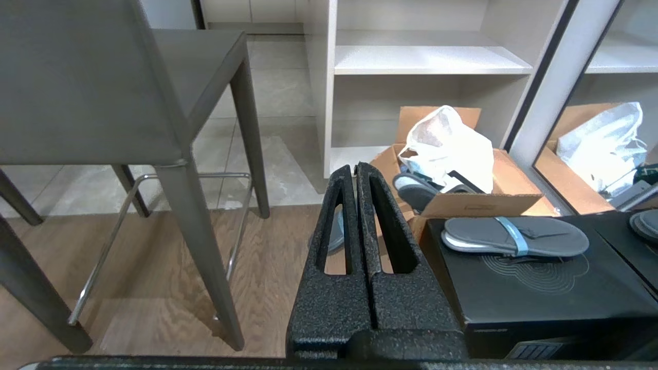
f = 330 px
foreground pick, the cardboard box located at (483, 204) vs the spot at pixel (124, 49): The spot at pixel (124, 49).
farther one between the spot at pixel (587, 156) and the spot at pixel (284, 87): The spot at pixel (284, 87).
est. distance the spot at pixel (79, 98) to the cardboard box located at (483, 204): 69.9 cm.
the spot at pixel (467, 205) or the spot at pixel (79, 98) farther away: The spot at pixel (467, 205).
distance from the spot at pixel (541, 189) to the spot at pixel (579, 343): 39.7 cm.
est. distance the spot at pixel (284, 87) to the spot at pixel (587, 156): 138.3 cm.
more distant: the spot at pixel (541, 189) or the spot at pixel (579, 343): The spot at pixel (541, 189).
